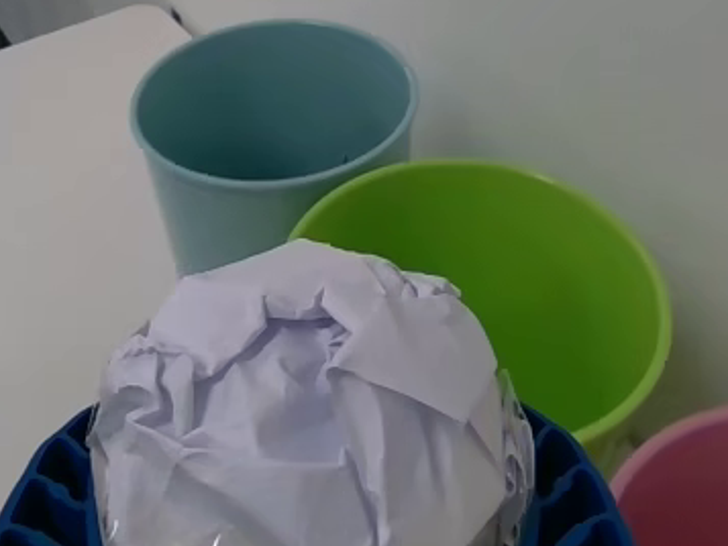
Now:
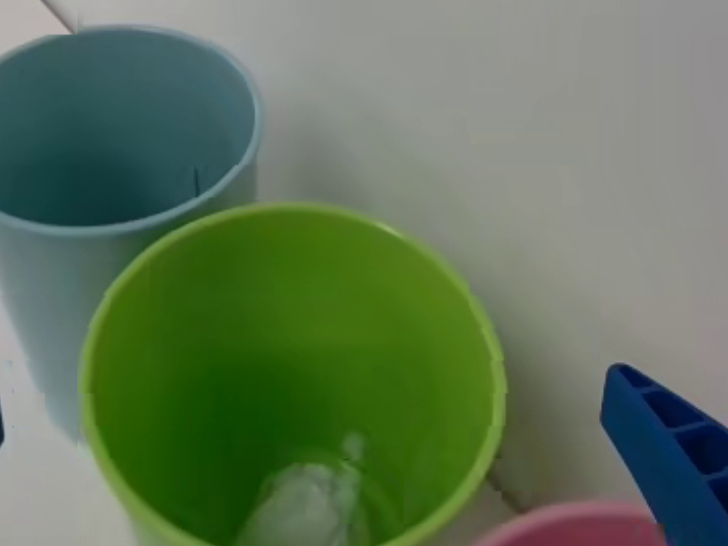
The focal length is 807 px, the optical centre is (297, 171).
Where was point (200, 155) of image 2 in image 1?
[348, 141]
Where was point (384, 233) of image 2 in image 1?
[538, 184]
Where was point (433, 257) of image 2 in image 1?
[587, 203]
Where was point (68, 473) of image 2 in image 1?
hidden
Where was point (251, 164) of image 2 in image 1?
[407, 131]
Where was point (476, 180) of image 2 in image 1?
[621, 145]
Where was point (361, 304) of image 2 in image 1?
[515, 259]
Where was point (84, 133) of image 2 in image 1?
[241, 122]
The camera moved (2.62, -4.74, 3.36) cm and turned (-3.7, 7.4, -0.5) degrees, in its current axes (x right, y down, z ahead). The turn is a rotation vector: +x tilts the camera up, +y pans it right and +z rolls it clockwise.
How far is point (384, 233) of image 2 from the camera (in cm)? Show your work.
Match in image 1: (538, 184)
Lens distortion: small
With the camera's turn undone = (538, 184) rotated by (3.7, -7.4, 0.5) degrees = (428, 134)
Disparity in y = 134 − 233 = -99 px
Pixels from centre = 134 − 171 = -37 px
Depth = (focal length × move down − pixels from centre × move ahead) ÷ disparity = (807 × (-4.74) − (-37) × 3.36) ÷ (-99) = (-3825.18 − (-124.32)) ÷ (-99) = -3700.86 ÷ (-99) = 37.4 cm
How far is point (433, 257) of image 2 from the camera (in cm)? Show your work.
Match in image 1: (587, 203)
Lens distortion: small
With the camera's turn undone = (587, 203) rotated by (3.7, -7.4, 0.5) degrees = (474, 153)
Disparity in y = 153 − 257 = -104 px
Pixels from centre = 153 − 171 = -18 px
Depth = (focal length × move down − pixels from centre × move ahead) ÷ disparity = (807 × (-4.74) − (-18) × 3.36) ÷ (-104) = (-3825.18 − (-60.48)) ÷ (-104) = -3764.7 ÷ (-104) = 36.2 cm
